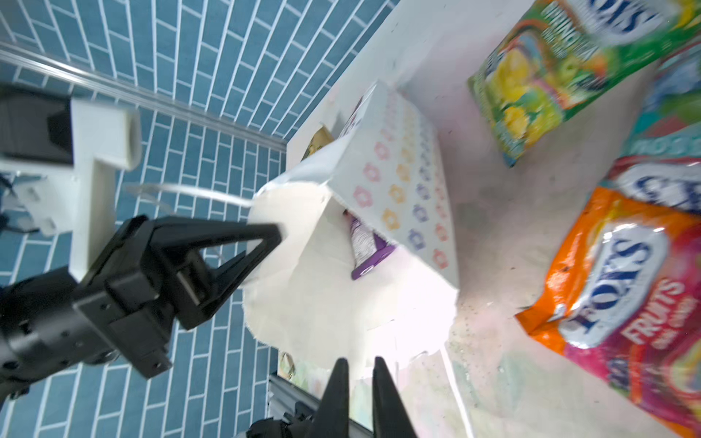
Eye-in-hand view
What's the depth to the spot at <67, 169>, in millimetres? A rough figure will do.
118 millimeters.
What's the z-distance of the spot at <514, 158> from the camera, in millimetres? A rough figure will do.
255 millimeters.
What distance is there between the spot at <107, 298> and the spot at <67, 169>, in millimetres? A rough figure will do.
63 millimeters.
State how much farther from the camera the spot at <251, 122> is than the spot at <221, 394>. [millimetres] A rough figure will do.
147 millimeters.
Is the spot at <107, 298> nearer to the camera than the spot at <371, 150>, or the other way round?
The spot at <107, 298>.
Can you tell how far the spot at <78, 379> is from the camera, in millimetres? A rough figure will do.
524 millimeters.
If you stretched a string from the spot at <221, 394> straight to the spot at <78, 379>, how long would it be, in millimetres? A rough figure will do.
299 millimeters.
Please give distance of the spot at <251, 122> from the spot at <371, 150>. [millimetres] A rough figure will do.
797 millimeters.
